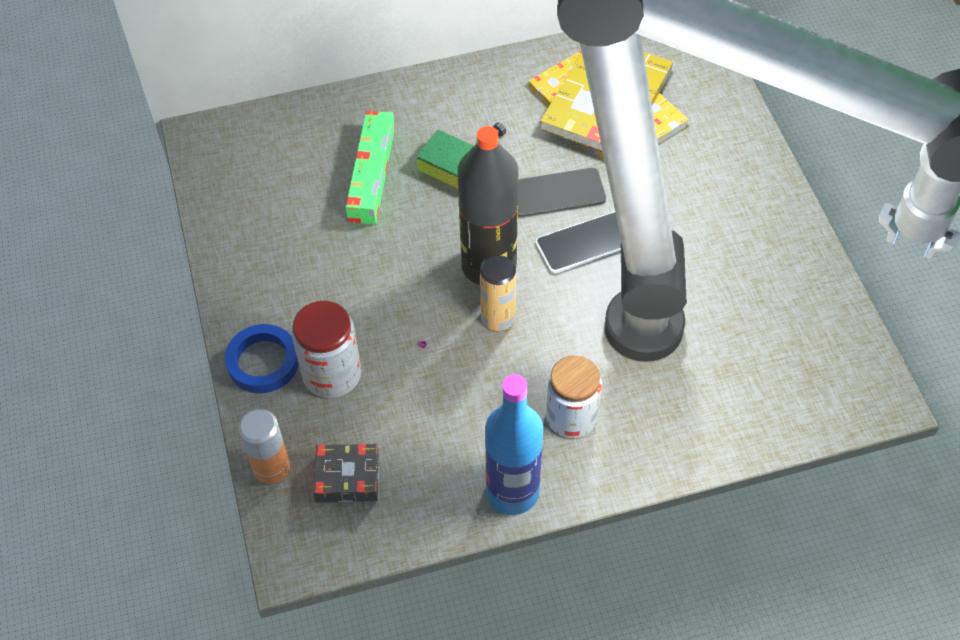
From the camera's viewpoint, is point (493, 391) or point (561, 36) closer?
point (493, 391)

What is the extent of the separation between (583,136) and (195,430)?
110.3 cm

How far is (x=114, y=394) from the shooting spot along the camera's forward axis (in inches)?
110.17

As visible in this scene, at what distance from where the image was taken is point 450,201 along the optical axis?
84.54 inches

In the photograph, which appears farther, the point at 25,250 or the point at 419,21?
the point at 25,250

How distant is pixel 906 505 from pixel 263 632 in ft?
4.256

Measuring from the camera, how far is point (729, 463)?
6.181 ft

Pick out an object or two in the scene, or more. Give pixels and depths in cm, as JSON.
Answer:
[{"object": "jar", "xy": [573, 396], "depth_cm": 181.0}]

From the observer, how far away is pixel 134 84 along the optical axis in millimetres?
3280

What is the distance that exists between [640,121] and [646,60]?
0.719 meters

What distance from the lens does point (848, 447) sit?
6.219ft

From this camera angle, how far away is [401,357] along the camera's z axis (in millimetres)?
1987

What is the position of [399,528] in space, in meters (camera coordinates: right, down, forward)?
(-0.113, 0.292, 1.836)

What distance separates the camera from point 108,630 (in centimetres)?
251.7

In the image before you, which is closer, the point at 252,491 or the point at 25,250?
the point at 252,491

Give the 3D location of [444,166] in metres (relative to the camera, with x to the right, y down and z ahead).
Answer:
(-0.058, -0.250, 2.140)

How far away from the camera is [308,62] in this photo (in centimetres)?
223.8

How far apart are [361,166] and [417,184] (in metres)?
0.098
